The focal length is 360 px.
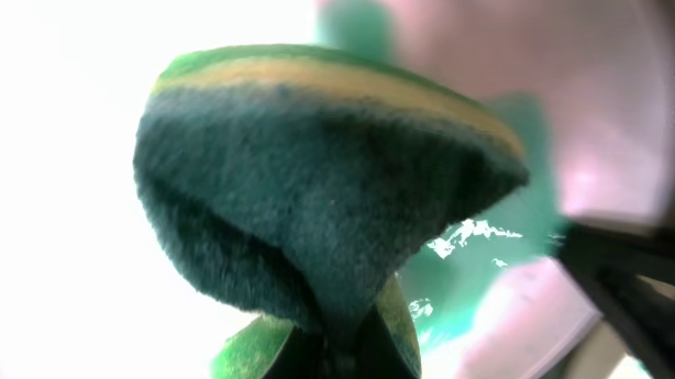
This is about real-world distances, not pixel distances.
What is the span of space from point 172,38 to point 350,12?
0.116 feet

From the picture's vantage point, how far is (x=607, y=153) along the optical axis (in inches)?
4.72

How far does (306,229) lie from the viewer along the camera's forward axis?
7.1cm

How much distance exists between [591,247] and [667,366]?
3.5 cm

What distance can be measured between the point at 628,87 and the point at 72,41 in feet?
0.475

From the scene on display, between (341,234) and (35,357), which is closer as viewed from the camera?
(341,234)

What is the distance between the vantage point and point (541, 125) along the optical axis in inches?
4.17

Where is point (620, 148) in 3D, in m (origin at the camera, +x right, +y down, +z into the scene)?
(0.098, -0.014, 0.121)

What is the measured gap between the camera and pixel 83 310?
9.3 cm

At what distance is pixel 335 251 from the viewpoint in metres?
0.073

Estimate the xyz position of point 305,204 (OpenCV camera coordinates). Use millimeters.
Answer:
(-6, 3, 69)

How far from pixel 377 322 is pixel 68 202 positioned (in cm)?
7.3

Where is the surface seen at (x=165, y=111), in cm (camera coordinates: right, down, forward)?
(-3.4, -1.5, 7.0)

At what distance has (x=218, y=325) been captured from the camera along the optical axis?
0.357 ft

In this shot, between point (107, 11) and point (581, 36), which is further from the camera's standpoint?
point (581, 36)

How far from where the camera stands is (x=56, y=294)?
0.090m

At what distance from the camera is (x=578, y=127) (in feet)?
0.362

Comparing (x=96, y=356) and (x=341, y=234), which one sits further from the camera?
(x=96, y=356)

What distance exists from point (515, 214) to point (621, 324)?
45mm

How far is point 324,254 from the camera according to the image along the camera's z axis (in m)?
0.073
